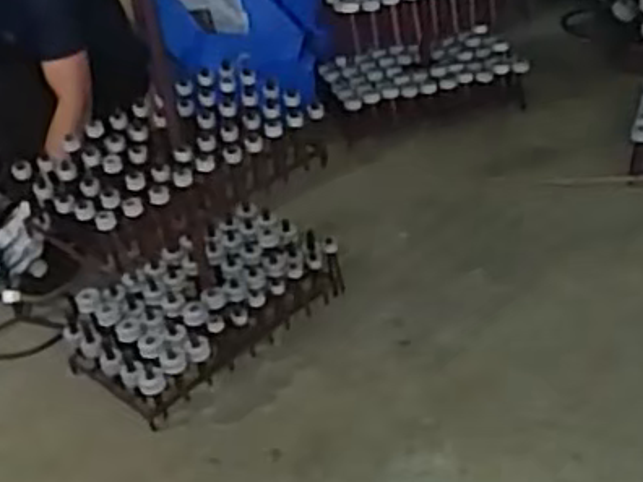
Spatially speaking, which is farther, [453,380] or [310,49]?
[310,49]

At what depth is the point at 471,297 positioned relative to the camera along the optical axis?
6.198 feet

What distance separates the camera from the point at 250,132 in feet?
5.362

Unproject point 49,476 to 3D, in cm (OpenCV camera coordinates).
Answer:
(-46.3, 40.1, 166.1)

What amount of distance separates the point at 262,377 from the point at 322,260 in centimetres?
25.2

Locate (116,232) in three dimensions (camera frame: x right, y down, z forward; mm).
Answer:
(-314, -12, 1500)

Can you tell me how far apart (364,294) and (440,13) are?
2.445 feet

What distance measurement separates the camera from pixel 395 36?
2.337m

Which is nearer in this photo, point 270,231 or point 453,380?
point 453,380

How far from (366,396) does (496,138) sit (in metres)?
0.825

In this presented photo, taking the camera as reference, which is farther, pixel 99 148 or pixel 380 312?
pixel 380 312

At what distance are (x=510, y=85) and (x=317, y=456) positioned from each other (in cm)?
110.9

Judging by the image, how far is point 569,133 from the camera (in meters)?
2.225

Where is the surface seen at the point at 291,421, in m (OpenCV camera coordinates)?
(-0.052, 0.312, 1.677)

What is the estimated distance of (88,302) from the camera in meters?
1.804

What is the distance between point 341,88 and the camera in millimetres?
2414

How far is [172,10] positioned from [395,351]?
4.269 ft

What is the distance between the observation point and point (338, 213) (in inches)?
81.73

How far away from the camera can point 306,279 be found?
1.935 metres

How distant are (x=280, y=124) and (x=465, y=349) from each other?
54.1 centimetres

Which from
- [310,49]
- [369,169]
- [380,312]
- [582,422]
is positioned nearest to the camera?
[582,422]

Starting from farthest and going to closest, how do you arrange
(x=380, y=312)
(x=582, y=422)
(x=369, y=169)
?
1. (x=369, y=169)
2. (x=380, y=312)
3. (x=582, y=422)

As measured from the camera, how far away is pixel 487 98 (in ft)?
7.679
